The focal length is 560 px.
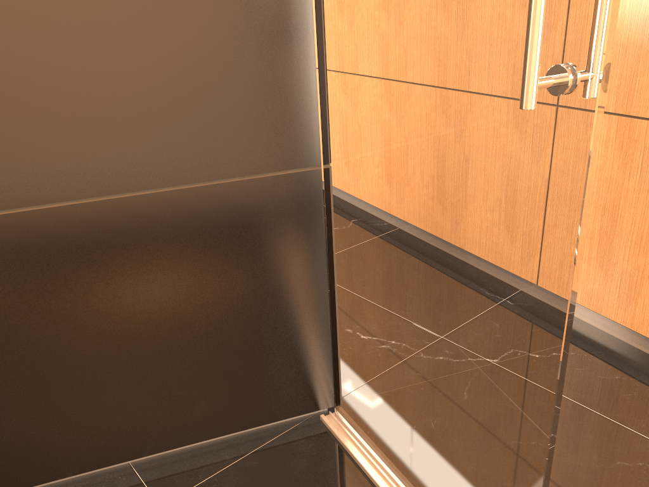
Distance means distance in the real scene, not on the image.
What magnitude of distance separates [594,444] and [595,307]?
0.71 meters

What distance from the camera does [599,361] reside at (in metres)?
2.25

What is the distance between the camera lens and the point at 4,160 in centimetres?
137

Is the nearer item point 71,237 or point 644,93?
point 71,237

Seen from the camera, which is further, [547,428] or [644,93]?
[644,93]

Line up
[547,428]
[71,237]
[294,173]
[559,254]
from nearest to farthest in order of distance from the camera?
[559,254]
[547,428]
[71,237]
[294,173]

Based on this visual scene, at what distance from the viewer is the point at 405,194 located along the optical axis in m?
1.30

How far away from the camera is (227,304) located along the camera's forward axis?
5.62 feet

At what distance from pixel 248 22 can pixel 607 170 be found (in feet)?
4.99

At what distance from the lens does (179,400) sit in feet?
5.85

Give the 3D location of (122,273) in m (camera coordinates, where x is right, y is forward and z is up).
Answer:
(-0.57, 1.57, -0.08)

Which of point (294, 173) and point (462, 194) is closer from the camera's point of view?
point (462, 194)

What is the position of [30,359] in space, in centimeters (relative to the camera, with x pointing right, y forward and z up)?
(-83, 158, -32)

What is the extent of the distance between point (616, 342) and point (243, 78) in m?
1.89

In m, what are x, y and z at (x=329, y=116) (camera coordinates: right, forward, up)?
(0.01, 1.53, 0.34)

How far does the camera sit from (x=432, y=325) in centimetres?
133

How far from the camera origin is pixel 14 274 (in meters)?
1.48

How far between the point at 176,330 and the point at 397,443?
734 mm

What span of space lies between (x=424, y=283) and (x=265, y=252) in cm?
56

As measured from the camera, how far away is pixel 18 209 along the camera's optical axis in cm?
143

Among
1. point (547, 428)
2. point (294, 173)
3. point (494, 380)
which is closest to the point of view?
point (547, 428)

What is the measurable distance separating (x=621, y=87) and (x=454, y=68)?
4.33ft

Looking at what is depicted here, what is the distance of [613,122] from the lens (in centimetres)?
211
